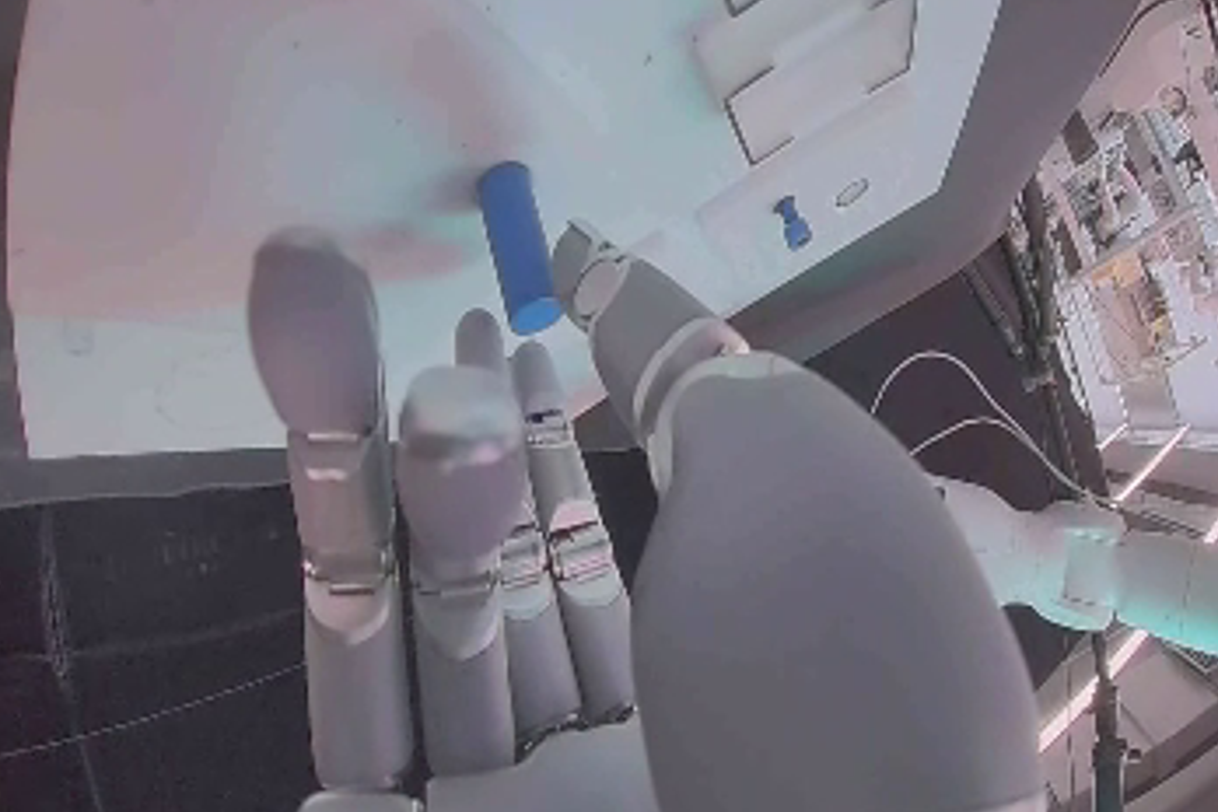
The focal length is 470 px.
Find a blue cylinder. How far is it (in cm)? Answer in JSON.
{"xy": [509, 194], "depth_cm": 12.1}
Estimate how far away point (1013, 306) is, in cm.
67.4
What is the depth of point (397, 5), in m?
0.076
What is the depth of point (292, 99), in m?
0.078
